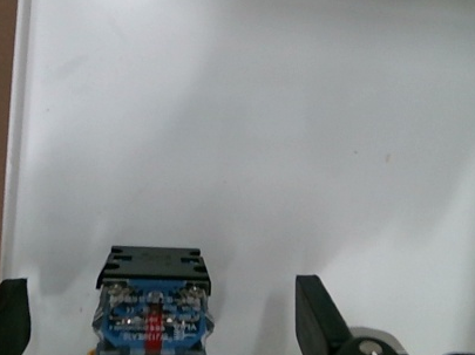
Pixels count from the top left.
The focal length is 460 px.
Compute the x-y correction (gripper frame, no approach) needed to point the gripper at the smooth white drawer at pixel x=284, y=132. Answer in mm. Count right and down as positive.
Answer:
(+44, -55)
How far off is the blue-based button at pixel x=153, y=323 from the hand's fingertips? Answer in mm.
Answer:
28
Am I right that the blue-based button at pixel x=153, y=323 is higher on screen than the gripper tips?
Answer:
no
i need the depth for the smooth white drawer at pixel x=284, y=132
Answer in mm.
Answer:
166
